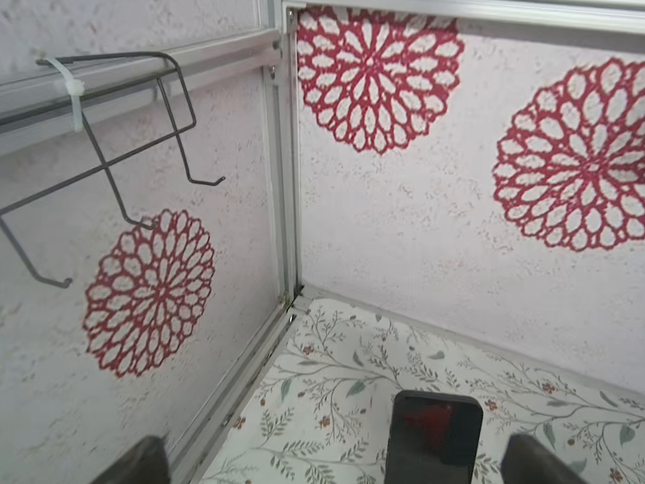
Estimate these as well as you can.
Prompt: Current distance from fingertips to the phone @ (436,422)?
Response: 8.6 inches.

